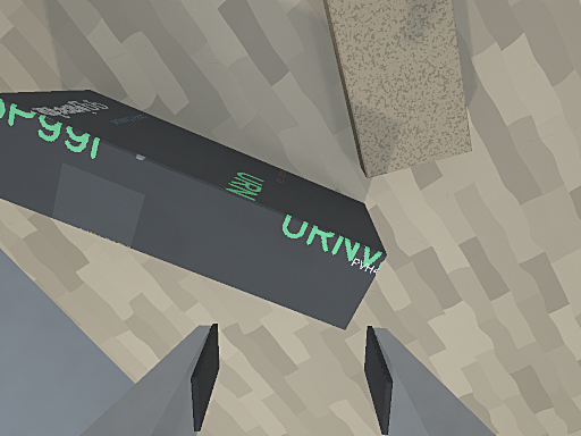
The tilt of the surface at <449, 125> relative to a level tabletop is 0 degrees.
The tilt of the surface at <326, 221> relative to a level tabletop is 90 degrees.
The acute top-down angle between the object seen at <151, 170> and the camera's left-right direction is 22 degrees.
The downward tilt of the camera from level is 70 degrees.
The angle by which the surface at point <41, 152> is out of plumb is 90 degrees.
